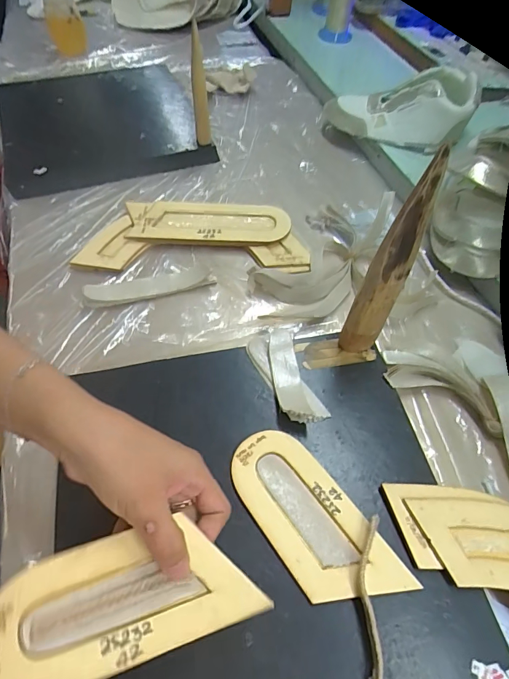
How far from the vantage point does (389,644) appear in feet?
0.893

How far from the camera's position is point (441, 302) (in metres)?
0.477

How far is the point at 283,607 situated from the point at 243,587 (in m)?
0.051

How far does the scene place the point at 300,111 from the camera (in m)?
0.710

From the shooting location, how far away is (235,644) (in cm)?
27.0

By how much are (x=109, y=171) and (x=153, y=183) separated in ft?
0.202

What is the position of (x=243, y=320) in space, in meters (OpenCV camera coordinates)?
(-0.013, -0.021, 0.446)

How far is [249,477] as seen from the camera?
33.2cm

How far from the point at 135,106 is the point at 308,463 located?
2.147ft

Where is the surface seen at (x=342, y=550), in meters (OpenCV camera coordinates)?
(0.066, 0.158, 0.302)

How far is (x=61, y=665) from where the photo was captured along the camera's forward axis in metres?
0.228

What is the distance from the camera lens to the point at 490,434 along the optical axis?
1.255 ft

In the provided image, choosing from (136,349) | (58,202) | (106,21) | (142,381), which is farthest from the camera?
(106,21)

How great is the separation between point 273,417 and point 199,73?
1.669 ft

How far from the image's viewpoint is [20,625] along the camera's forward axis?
0.234 meters

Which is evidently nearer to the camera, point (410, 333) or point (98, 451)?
point (98, 451)

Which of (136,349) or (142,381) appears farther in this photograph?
(136,349)

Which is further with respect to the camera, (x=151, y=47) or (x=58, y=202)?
(x=151, y=47)

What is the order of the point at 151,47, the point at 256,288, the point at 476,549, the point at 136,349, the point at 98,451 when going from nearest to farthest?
the point at 98,451
the point at 476,549
the point at 136,349
the point at 256,288
the point at 151,47

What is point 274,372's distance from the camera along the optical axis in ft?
1.250

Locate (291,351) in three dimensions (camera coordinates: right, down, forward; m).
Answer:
(0.036, 0.011, 0.387)

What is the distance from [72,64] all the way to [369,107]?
0.541 m

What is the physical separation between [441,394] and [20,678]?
0.388 m
